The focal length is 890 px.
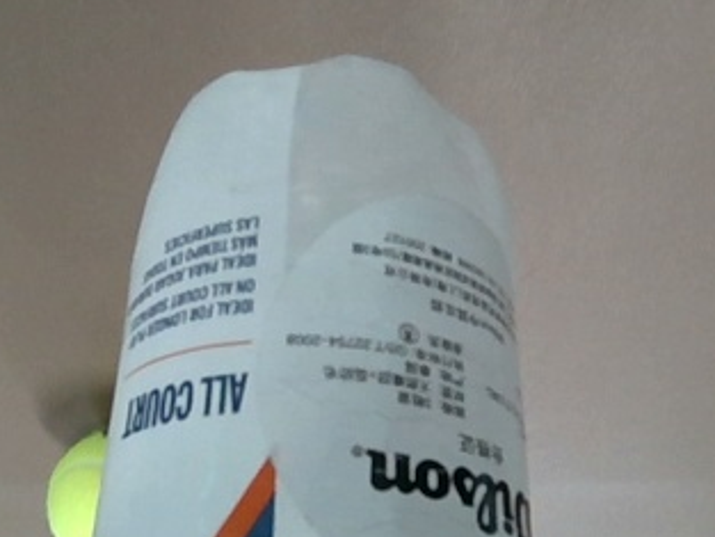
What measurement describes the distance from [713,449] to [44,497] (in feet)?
1.15

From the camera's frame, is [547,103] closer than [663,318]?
Yes

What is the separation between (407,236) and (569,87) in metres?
0.17

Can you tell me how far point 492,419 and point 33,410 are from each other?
340mm

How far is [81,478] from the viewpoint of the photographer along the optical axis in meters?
0.39

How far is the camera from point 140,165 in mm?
311

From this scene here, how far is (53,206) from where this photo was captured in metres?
0.33

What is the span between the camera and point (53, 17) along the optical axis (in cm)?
27.1

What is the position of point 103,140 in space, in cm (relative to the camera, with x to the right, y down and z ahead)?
(-8.6, -4.3, 30.3)

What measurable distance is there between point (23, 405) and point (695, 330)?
30.4 cm

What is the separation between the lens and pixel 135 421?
129 millimetres

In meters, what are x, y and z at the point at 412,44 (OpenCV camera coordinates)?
(0.017, -0.069, 0.274)

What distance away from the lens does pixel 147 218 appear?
6.18 inches

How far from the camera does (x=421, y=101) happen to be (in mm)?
160

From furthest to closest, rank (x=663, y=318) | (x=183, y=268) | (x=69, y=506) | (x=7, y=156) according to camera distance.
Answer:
(x=69, y=506) > (x=663, y=318) > (x=7, y=156) > (x=183, y=268)

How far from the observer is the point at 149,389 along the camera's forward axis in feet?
0.42

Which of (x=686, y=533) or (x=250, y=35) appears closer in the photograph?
(x=250, y=35)

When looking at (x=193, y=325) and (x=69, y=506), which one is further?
(x=69, y=506)

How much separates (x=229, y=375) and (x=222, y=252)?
0.071ft

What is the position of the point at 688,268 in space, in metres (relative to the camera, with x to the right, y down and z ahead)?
(0.129, 0.000, 0.342)

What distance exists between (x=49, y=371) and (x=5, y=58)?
0.535 feet

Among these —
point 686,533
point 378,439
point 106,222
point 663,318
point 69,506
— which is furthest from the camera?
point 686,533

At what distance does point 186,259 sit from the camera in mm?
138
